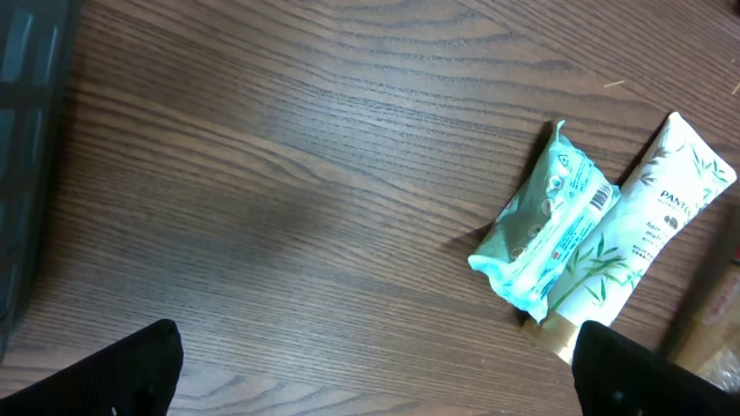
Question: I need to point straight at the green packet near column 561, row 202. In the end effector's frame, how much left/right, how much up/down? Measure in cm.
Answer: right by 13.3 cm, down by 3.9 cm

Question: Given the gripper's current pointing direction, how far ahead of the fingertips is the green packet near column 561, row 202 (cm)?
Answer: 16.6 cm

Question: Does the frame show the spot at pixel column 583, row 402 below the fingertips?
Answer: yes

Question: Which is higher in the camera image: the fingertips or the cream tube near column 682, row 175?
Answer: the cream tube near column 682, row 175

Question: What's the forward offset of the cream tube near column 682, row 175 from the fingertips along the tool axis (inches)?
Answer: 7.9 in

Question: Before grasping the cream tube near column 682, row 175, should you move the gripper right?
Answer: yes

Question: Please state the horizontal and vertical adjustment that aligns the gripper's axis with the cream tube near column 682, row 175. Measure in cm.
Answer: right by 24.3 cm, down by 3.1 cm

